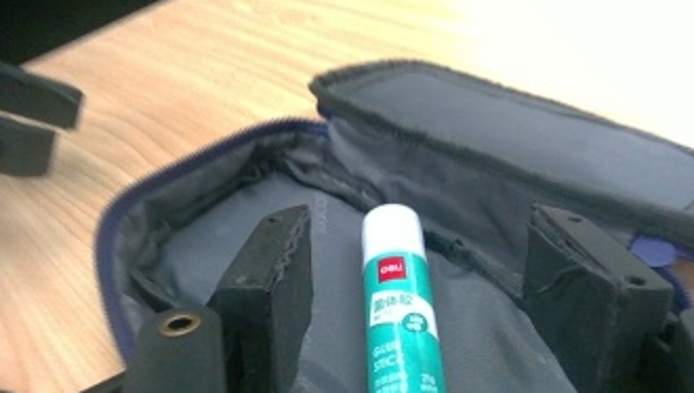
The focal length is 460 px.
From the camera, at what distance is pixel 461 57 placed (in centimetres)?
32.4

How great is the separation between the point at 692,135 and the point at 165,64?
14.62 inches

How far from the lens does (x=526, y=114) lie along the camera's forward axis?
9.25 inches

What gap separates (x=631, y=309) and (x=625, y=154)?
15.5 centimetres

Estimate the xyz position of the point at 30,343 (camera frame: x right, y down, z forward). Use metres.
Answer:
(-0.138, 0.065, 0.208)

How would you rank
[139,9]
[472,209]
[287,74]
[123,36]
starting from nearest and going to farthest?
[472,209], [287,74], [123,36], [139,9]

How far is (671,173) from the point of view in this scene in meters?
0.177

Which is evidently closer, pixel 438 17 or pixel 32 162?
pixel 32 162

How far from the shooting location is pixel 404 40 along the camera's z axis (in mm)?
353

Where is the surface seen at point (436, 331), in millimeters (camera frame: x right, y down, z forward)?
(31, 47, 156)

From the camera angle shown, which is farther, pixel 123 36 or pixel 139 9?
pixel 139 9

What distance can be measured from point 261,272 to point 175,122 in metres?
0.270

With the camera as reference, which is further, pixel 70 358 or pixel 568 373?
pixel 70 358

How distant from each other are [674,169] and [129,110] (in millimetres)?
334

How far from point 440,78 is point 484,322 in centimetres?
16.0

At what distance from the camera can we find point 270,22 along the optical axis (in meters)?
0.410

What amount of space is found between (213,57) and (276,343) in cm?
34.5

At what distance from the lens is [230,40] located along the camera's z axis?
15.51 inches

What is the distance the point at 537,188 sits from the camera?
0.572ft

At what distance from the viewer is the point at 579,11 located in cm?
35.0

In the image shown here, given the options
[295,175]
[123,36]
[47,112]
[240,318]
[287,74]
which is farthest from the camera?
[123,36]

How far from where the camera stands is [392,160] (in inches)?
8.80

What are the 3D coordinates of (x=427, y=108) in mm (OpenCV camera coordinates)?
(42, -46, 236)
